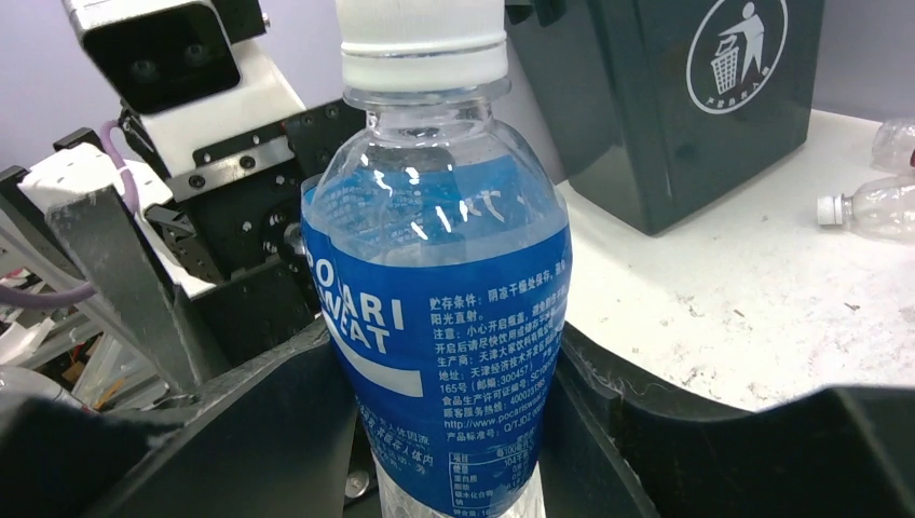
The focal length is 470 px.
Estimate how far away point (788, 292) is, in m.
0.468
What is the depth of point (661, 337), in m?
0.490
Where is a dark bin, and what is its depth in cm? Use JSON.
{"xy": [671, 81], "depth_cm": 48.1}
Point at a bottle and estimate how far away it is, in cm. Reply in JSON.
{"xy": [436, 218], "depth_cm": 8.2}
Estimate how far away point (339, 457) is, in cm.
11.1
